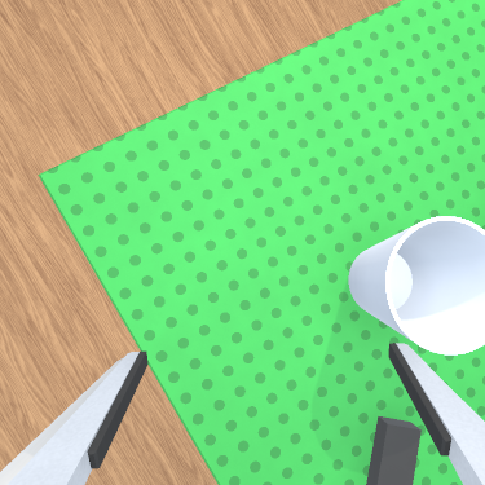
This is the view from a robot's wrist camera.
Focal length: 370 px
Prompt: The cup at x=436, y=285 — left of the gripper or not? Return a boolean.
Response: False

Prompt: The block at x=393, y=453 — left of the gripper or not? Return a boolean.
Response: False

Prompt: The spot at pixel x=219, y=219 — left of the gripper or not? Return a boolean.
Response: True

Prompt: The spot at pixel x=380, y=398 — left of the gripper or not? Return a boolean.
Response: False

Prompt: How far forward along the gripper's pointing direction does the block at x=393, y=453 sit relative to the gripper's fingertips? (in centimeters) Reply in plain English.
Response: Along the tool axis, the block at x=393, y=453 sits beyond the tool tip by 13 cm.

